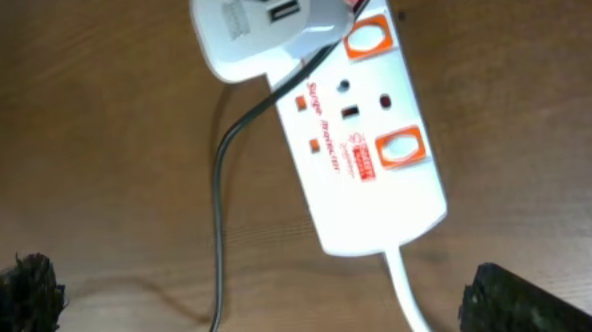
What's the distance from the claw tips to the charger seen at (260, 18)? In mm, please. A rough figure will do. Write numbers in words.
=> one hundred fifteen millimetres
